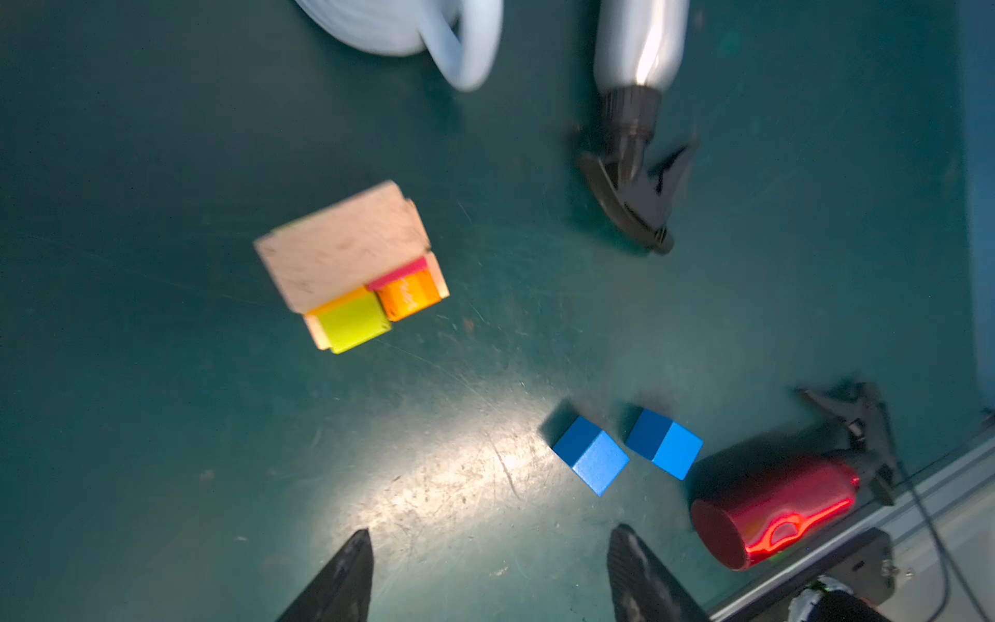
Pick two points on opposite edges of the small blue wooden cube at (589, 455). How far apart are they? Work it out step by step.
Physical span ~ 3.0 cm
Opposite edges: (574, 471), (609, 436)
Span in the image = sqrt((609 - 574)**2 + (471 - 436)**2) = 49 px
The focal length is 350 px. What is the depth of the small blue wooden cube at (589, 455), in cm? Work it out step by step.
Depth = focal length * physical span / span in the image = 350 * 3.0 / 49 = 21.4 cm
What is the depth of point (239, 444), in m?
0.19
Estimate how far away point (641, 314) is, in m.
0.24
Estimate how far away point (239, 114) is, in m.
0.18
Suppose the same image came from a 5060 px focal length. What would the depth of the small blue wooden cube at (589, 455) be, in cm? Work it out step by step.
Depth = focal length * physical span / span in the image = 5060 * 3.0 / 49 = 309.8 cm
